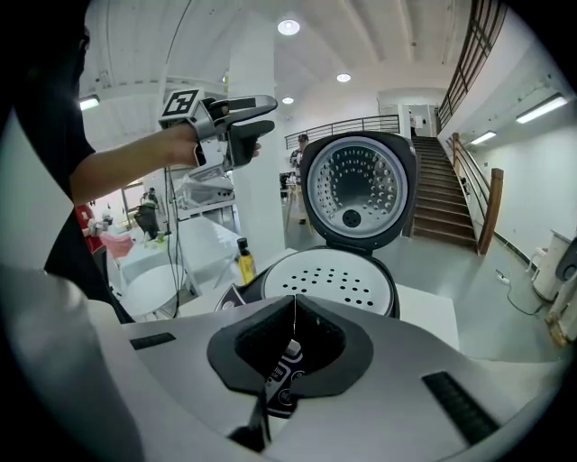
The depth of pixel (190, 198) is 732 millimetres.
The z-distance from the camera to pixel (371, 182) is 266 millimetres.
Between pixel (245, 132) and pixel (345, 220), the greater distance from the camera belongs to pixel (345, 220).
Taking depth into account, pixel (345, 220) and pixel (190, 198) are 910 millimetres apart.
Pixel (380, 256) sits 1523 millimetres from the camera.
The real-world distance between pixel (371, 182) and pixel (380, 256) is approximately 1607 millimetres.
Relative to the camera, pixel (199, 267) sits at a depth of 852 millimetres.
